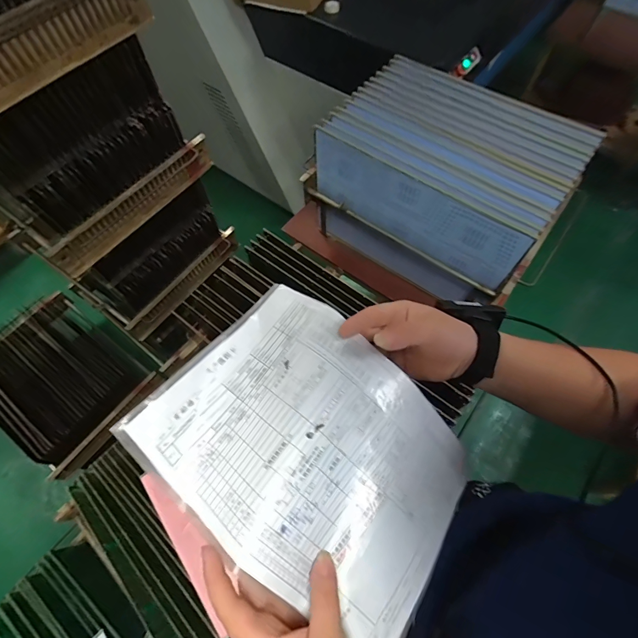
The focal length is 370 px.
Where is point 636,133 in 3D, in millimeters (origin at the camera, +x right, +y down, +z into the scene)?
(1342, -786, 1551)

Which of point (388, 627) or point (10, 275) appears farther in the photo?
point (10, 275)

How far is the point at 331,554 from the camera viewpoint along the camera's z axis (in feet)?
0.988

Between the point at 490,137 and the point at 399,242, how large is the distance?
0.936 feet

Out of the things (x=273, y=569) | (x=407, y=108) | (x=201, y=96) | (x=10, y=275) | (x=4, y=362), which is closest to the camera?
(x=273, y=569)

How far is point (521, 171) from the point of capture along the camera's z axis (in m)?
0.733

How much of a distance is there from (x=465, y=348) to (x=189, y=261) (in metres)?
0.868

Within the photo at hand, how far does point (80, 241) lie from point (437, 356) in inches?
29.41

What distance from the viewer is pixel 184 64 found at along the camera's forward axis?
53.31 inches

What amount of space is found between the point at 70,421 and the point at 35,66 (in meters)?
0.944

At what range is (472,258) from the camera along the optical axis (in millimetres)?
783

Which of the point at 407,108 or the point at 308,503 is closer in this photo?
the point at 308,503

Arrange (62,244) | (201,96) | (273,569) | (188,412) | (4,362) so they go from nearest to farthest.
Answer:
(273,569) < (188,412) < (62,244) < (4,362) < (201,96)

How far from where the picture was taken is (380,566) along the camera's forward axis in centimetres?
30.3

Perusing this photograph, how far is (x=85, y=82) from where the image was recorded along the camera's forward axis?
2.012 ft

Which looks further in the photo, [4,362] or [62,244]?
[4,362]

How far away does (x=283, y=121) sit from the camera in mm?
1484

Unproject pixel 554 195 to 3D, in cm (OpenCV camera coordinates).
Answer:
(46.0, -24.2, 71.5)

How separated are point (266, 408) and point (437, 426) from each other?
17.1cm

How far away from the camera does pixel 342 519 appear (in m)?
0.309

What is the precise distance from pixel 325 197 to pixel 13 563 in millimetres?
1550

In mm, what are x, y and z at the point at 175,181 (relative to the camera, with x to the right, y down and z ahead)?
(-339, -326, 868)

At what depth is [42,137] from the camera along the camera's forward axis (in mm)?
610
